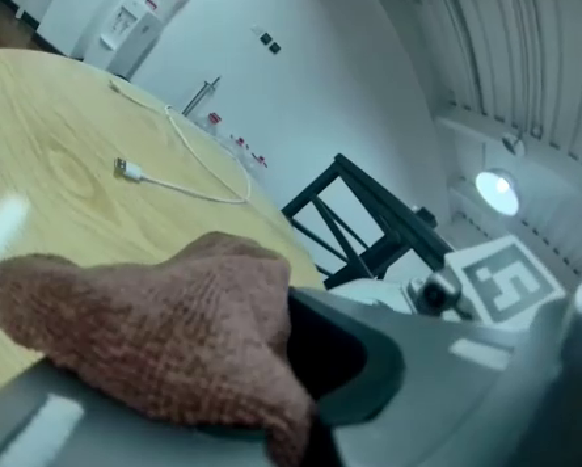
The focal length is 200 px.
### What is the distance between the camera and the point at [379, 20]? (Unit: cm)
It's about 115.9 cm away.

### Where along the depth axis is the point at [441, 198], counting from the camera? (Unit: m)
About 3.310 m from the camera.

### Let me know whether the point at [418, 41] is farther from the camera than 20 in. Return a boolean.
True

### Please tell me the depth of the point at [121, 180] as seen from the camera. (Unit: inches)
5.2 in, roughly.

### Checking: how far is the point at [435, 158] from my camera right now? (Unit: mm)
Somewhere near 2579 mm.

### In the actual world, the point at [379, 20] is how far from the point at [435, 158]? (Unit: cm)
Just about 215.7 cm.

